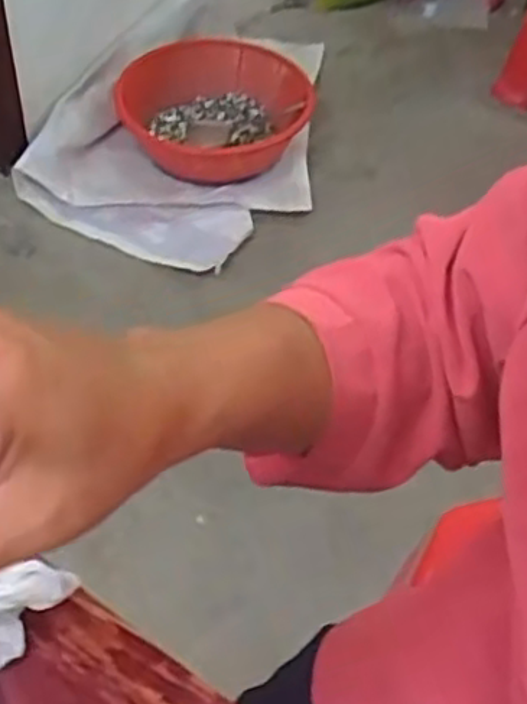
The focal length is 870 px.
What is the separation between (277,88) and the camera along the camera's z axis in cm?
178.7

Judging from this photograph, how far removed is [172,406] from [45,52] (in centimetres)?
144.0

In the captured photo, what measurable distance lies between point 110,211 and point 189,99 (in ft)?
1.051

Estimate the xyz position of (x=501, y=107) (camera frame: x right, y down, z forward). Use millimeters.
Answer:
(489, -507, 1839)

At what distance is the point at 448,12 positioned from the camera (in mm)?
2092

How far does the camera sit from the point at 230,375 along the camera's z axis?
0.949 ft

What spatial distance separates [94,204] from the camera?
1.559 meters

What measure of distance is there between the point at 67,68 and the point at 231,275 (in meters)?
0.538

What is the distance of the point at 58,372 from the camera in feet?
0.757

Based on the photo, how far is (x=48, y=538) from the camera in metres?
0.235

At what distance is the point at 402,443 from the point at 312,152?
4.624ft

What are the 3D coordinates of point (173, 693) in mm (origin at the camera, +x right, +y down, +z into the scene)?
(-35, 131, 333)

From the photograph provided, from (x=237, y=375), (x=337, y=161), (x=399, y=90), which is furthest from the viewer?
(x=399, y=90)

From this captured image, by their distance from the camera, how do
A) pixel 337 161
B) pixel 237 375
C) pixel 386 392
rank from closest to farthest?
pixel 237 375 < pixel 386 392 < pixel 337 161

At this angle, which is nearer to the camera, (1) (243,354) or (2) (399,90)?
(1) (243,354)

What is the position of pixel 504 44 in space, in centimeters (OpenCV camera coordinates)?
(53.8, -69.4, 199.7)

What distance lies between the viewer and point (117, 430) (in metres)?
0.245

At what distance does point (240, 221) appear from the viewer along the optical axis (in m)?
1.562

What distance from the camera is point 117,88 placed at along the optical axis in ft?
5.192

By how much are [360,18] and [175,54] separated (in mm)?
572

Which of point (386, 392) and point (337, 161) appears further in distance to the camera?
point (337, 161)

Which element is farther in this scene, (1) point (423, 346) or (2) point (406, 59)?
(2) point (406, 59)

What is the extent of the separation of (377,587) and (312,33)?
1.303 meters
